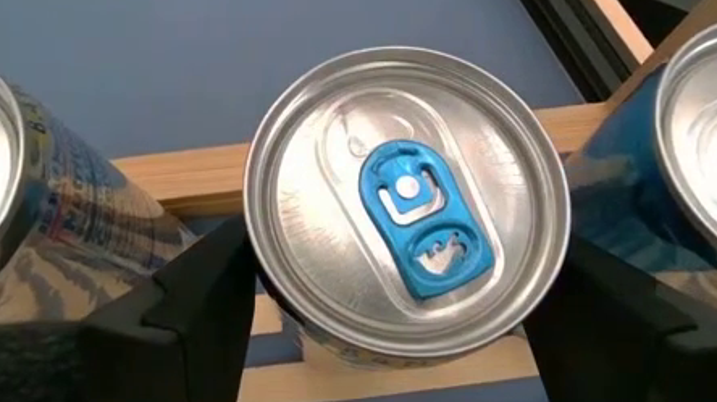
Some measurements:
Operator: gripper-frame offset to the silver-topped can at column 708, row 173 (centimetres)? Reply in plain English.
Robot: 5.1cm to the right, 2.2cm up and 1.6cm back in the gripper frame.
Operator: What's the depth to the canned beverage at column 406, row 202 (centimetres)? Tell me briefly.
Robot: About 8.2cm from the camera.
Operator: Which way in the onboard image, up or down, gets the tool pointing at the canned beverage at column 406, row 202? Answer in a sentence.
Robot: Shift up.
